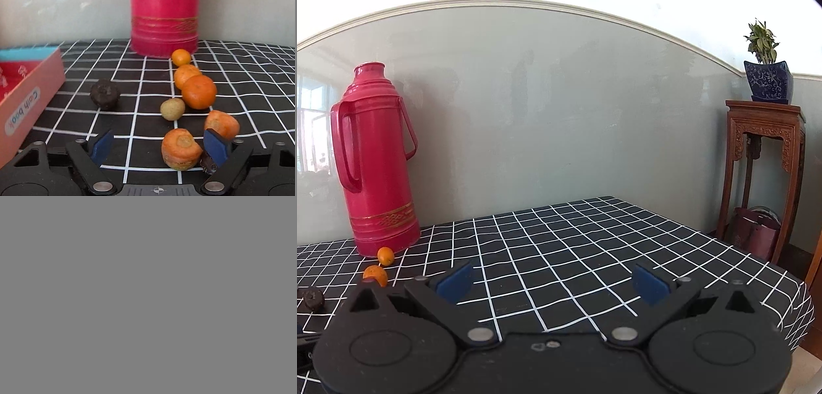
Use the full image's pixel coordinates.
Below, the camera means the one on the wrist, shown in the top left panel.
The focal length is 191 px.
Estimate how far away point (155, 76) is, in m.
0.294
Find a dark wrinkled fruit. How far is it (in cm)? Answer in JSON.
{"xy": [105, 93], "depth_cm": 21.8}
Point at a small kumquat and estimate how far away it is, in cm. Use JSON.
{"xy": [181, 56], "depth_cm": 31.2}
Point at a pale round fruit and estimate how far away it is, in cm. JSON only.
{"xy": [172, 108], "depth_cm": 19.9}
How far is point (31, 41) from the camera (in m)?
0.478
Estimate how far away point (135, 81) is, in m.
0.283
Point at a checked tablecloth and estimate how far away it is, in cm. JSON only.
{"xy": [273, 88], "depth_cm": 26.8}
